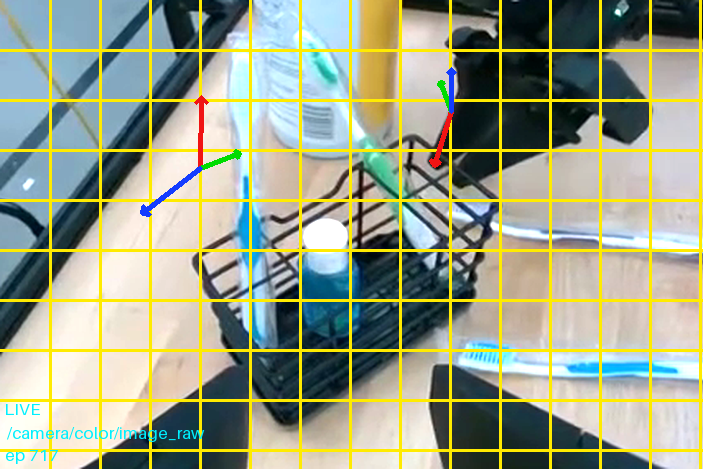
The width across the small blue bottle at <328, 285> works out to 3.4 cm.
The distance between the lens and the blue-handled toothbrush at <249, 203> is 26.1 cm.
